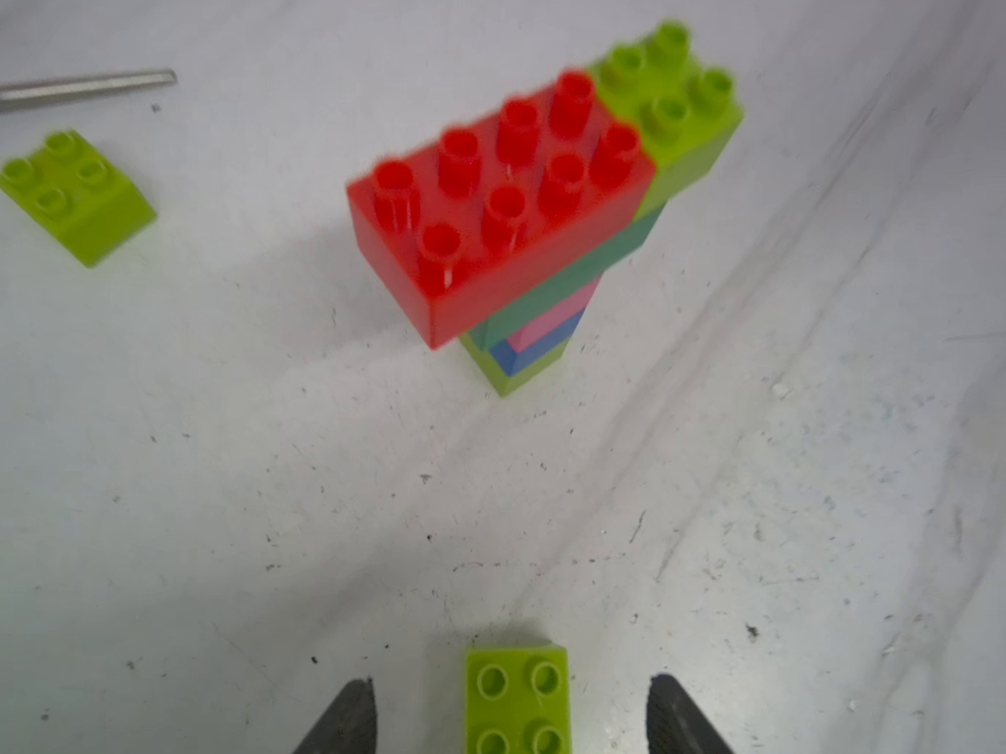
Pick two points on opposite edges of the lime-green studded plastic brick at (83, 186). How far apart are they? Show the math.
Physical size ≈ 2.7 cm
Edges: (44, 228), (108, 161)
Apparent size = √((108 − 44)² + (228 − 161)²) = 93 px
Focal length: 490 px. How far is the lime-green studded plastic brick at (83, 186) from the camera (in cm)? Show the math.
Depth = focal length × physical size / apparent size = 490 × 2.7 / 93 = 14.2 cm
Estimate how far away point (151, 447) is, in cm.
15.4
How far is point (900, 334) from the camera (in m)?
0.211
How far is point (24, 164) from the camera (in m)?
0.153
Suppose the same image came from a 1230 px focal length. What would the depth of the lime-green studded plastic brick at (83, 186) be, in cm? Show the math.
Depth = focal length × physical size / apparent size = 1230 × 2.7 / 93 = 35.7 cm
